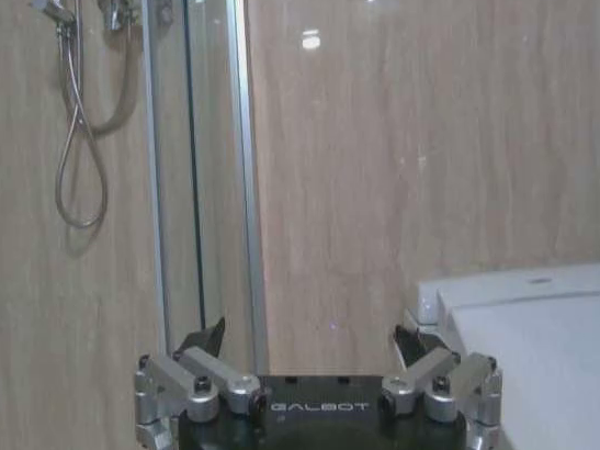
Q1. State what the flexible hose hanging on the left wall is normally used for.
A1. Carrying water to a shower head

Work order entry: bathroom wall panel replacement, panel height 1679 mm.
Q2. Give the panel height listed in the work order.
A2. 1679 mm

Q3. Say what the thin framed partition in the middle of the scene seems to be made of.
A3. It seems to be made of clear glass with a metal frame.

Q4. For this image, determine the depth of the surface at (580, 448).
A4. 394mm.

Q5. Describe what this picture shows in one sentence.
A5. A robot gripper is pointed at a bathroom with beige marble-look walls, a glass shower partition, a hanging shower hose and a white fixture on the right.

